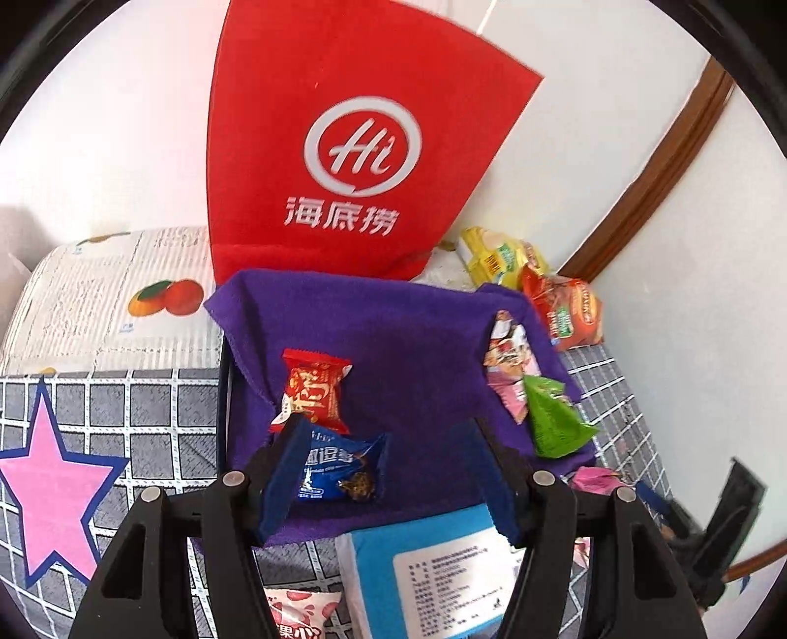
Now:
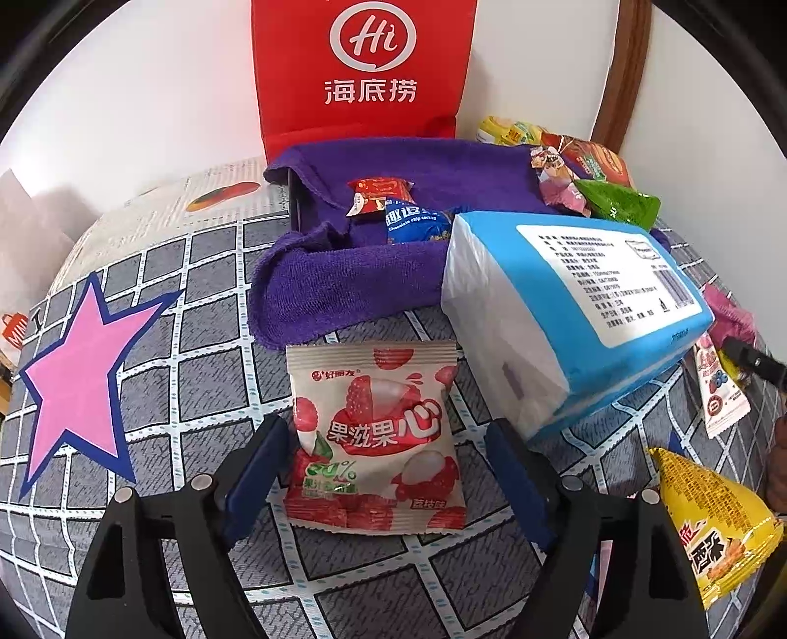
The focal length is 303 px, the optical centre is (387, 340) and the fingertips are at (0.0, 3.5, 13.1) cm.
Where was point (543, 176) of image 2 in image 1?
[493, 369]
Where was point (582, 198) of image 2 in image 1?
[523, 400]
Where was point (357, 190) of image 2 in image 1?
[287, 390]
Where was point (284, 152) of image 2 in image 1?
[226, 284]
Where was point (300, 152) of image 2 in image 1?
[243, 294]
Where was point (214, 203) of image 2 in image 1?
[155, 312]
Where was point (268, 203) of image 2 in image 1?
[205, 344]
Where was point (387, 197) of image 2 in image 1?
[314, 412]
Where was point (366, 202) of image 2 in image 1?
[293, 412]
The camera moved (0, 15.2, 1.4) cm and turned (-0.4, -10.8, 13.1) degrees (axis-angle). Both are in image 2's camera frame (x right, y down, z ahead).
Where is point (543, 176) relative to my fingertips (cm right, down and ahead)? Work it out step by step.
Match in image 1: (493, 369)
Lens distortion: too large to triangulate
Estimated depth ≈ 22.9 cm
Right of the camera ≈ 14.7 cm
Down from the camera ≈ -15.6 cm
From the fingertips = (right, down, depth) - fingertips = (14.7, -15.6, 22.9) - (0.0, 3.5, 13.1) = (14.7, -19.1, 9.8) cm
Between the fingers? no
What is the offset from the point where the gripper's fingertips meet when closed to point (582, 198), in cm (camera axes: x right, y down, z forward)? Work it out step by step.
Match in image 1: (523, 400)
Lens distortion: too large to triangulate
Estimated depth ≈ 21.6 cm
Right of the camera ≈ 18.1 cm
Down from the camera ≈ -13.3 cm
From the fingertips = (right, down, depth) - fingertips = (18.1, -13.3, 21.6) - (0.0, 3.5, 13.1) = (18.1, -16.8, 8.5) cm
Between the fingers? no
